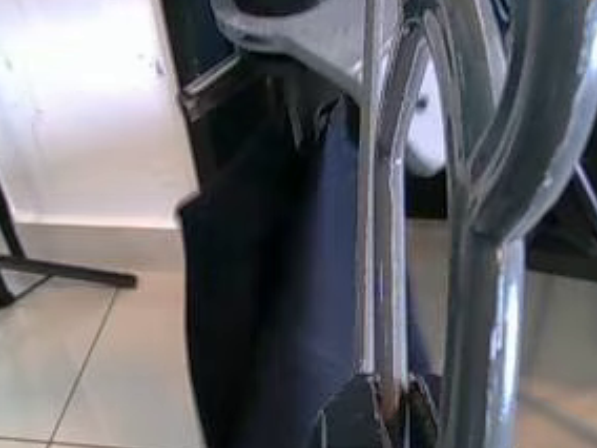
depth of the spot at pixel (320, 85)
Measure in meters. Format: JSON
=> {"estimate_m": 0.335}
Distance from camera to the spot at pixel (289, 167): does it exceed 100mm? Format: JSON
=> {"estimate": true}
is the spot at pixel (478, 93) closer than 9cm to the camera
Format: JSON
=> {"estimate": true}
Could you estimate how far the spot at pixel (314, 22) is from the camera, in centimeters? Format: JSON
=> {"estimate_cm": 31.6}
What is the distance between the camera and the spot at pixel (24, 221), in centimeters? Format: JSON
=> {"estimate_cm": 143.4}
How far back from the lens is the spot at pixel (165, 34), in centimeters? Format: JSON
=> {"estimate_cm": 117.5}
